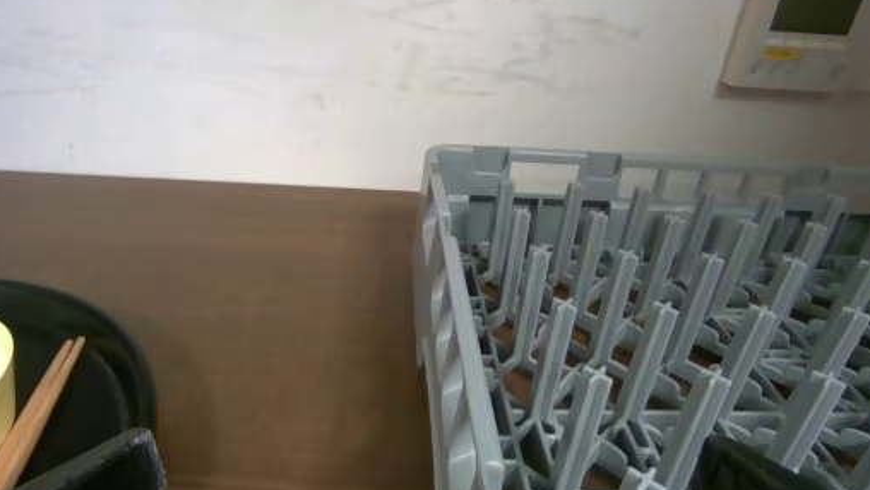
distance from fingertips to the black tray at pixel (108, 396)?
0.296 m.

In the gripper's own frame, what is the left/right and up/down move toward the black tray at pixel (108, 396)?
0.186 m to the left and 0.136 m down.

